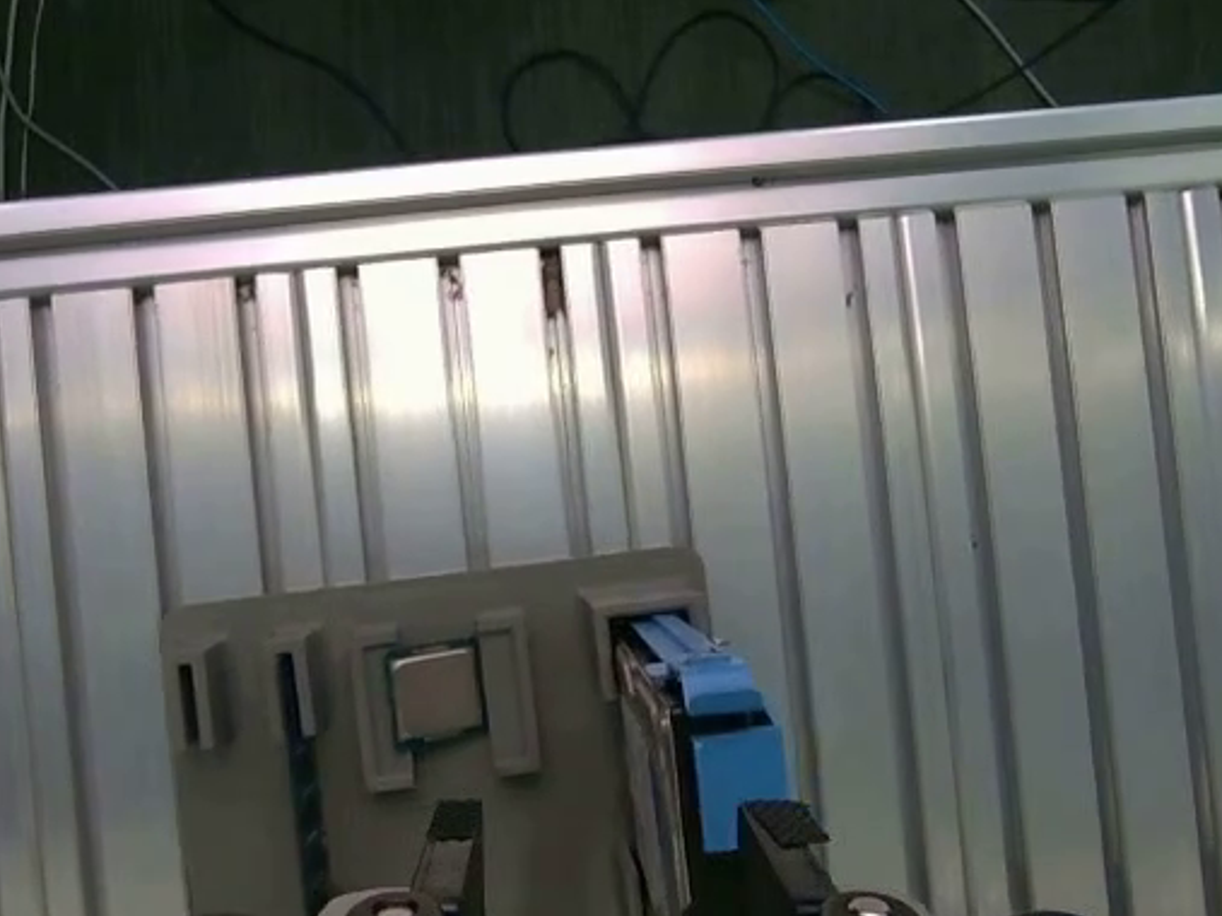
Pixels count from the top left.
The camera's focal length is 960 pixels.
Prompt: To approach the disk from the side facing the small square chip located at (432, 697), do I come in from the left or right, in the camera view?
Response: left

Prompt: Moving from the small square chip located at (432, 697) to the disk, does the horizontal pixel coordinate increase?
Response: yes

